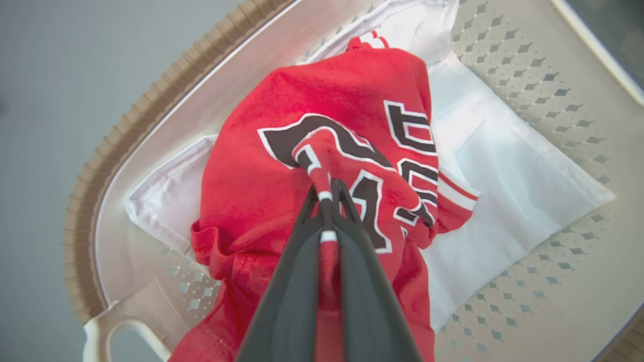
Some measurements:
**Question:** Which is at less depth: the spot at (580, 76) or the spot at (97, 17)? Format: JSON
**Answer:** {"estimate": "spot at (580, 76)"}

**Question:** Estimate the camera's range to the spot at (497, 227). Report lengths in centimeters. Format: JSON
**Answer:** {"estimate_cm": 18.7}

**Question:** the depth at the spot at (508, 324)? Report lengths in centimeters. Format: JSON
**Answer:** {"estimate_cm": 14.5}

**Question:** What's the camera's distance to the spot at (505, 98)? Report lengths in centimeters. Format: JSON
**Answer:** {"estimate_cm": 19.6}

